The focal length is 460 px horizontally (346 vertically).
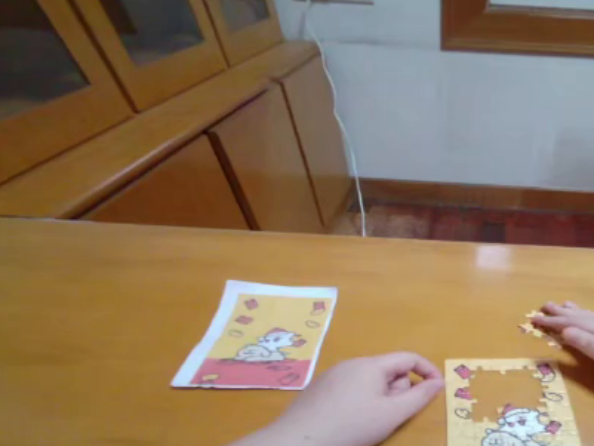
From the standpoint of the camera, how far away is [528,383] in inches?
13.02

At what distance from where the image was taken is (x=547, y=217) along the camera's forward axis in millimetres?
1707

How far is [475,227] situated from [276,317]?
1.50 meters

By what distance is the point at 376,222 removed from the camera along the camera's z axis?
1.95m

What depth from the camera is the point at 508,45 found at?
145.8 cm

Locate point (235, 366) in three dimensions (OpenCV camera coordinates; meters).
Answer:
(-0.053, 0.164, 0.424)

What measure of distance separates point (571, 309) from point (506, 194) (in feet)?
5.35

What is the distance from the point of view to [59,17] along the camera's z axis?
936mm

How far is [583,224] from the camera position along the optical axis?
1640 millimetres

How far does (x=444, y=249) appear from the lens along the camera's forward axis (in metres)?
0.54

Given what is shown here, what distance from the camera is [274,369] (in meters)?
0.41

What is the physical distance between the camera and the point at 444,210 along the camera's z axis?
6.263 ft

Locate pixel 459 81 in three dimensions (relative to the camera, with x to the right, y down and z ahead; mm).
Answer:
(531, -634, 1585)

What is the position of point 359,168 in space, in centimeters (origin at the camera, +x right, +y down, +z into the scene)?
(22.9, -27.0, 181.2)
